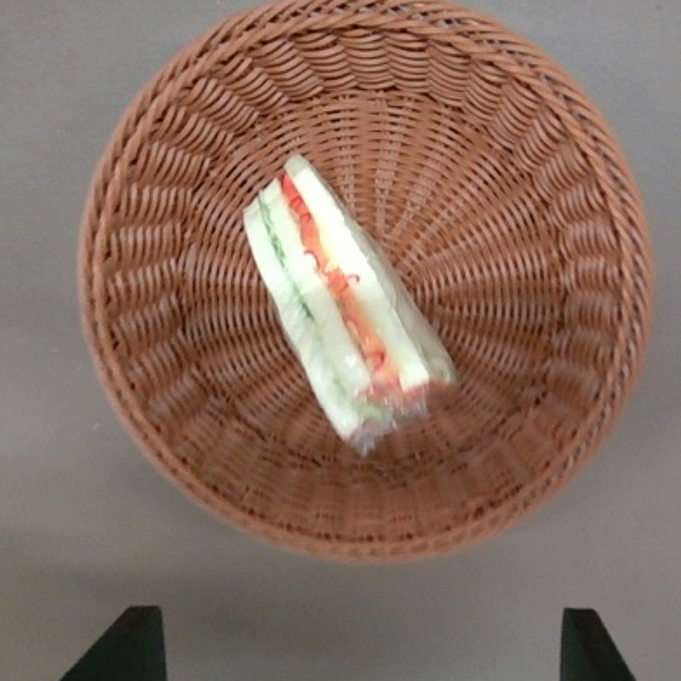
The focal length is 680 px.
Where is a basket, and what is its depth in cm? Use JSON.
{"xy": [509, 237], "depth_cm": 37.3}
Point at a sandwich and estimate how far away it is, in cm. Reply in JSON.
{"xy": [346, 304], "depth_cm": 29.8}
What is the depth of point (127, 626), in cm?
13.3
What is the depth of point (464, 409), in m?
0.405
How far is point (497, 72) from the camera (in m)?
0.313
